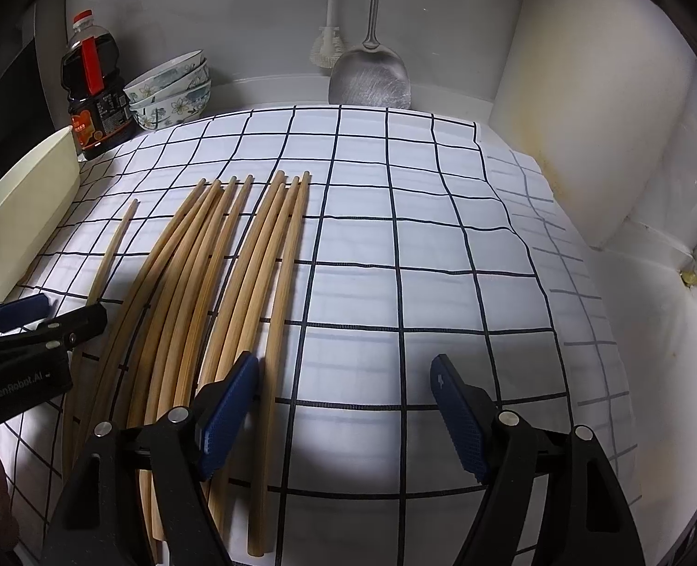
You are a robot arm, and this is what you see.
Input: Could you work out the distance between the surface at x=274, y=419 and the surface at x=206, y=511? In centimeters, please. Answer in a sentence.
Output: It comes to 6.7 centimetres.
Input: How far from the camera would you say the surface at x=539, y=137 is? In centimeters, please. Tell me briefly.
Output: 24.2 centimetres, roughly.
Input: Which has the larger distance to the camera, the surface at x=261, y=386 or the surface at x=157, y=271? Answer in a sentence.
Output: I think the surface at x=157, y=271.
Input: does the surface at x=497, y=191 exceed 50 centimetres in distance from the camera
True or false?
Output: False
